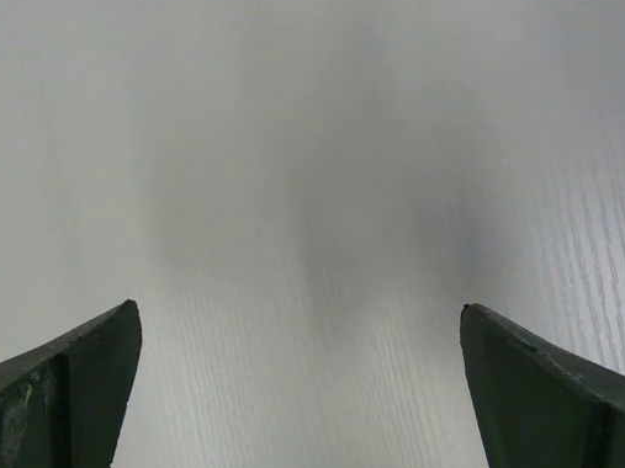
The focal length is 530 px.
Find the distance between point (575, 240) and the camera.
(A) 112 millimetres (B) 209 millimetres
B
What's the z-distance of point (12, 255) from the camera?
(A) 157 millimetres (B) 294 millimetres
B
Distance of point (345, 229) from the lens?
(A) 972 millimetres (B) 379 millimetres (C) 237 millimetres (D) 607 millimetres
C
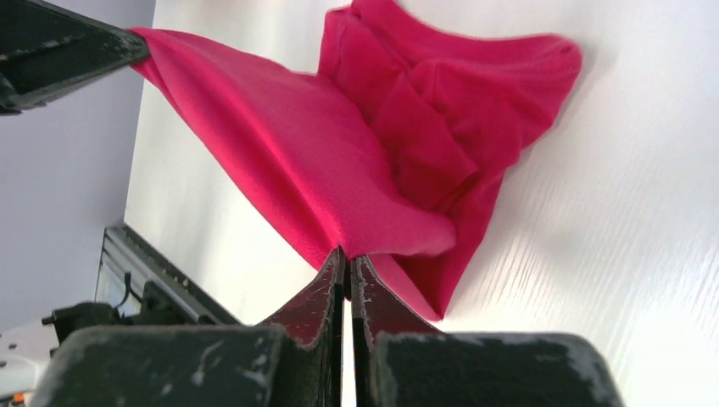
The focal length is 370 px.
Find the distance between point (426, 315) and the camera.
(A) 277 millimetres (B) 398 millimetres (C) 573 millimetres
A
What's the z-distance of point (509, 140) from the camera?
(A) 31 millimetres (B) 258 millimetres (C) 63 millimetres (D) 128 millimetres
B
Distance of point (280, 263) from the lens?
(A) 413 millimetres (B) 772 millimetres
A
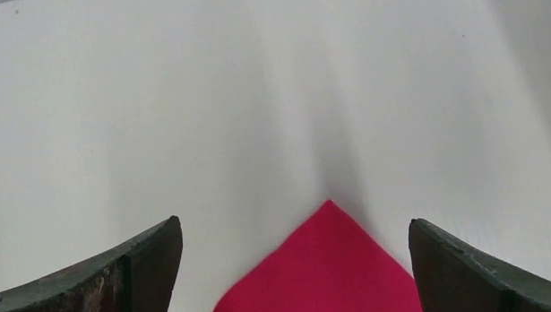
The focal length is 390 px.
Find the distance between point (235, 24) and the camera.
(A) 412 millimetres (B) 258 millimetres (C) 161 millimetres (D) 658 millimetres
B
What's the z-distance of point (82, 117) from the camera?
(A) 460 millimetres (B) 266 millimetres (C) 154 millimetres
B
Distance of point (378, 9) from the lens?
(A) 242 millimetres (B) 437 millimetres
A
